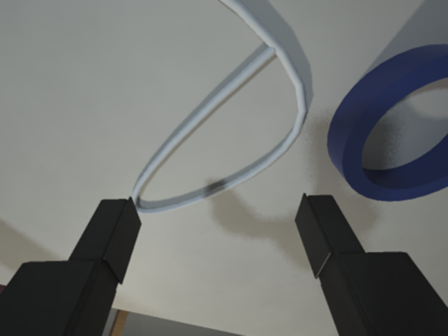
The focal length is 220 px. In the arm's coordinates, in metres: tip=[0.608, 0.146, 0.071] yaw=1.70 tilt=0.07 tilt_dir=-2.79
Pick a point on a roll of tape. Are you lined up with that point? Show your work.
Roll of tape: at (367, 112)
Spot straight below the gripper: (219, 136)
Offset right in the image ≈ 0.084 m
Offset up in the image ≈ 0.026 m
Image right, in the arm's axes = (cos(yaw), sin(yaw)) = (cos(1.70), sin(1.70)) = (-0.129, 0.992)
Image up, in the arm's axes = (-sin(yaw), cos(yaw)) = (-0.992, -0.129)
Move = offset right × image right + offset up × image up = 0.084 × (-0.129, 0.992) + 0.026 × (-0.992, -0.129) = (-0.037, 0.080) m
New position = tip + move = (0.608, 0.146) + (-0.037, 0.080) = (0.571, 0.226) m
Distance to move = √((-0.037)² + 0.080²) = 0.088 m
Lined up (within 0.02 m)? 0.088 ≥ 0.02, so no
